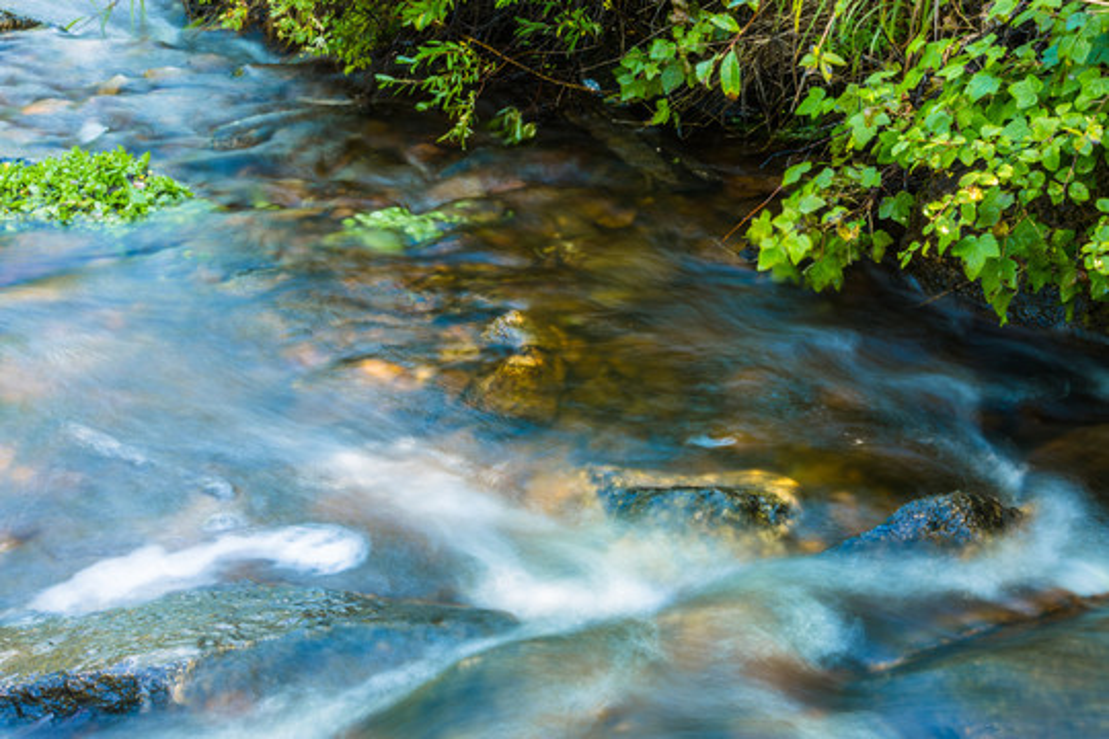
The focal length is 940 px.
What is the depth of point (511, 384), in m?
3.60
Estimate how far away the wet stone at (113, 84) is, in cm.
736.3
